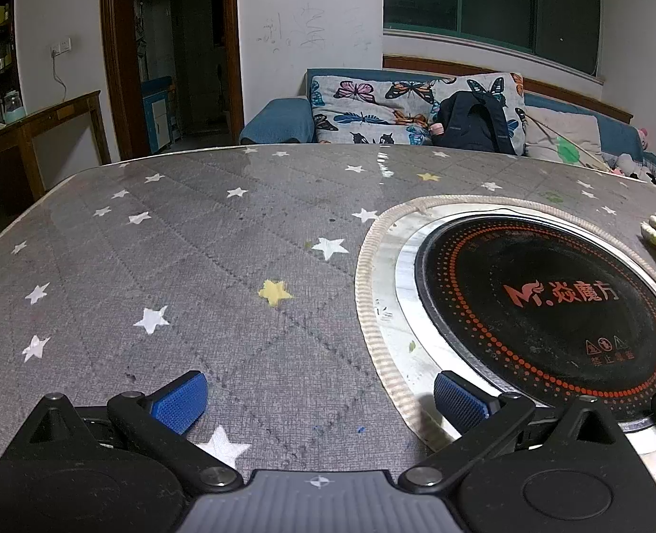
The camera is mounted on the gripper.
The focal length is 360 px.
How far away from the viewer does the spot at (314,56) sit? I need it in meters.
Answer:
1.567 meters
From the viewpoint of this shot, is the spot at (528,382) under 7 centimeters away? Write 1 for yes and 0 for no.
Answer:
0
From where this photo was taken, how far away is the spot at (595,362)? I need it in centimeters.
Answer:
15.0 centimeters
